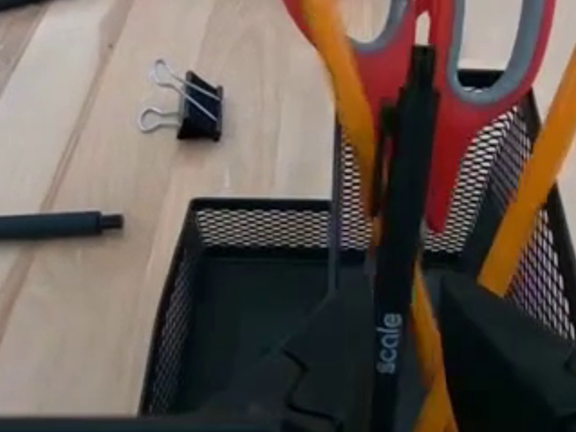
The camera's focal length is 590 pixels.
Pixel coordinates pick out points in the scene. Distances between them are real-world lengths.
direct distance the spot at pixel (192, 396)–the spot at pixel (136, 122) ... 0.143m
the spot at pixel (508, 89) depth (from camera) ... 0.147m
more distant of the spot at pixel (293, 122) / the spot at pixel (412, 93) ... the spot at pixel (293, 122)
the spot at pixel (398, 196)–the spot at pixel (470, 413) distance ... 0.061m
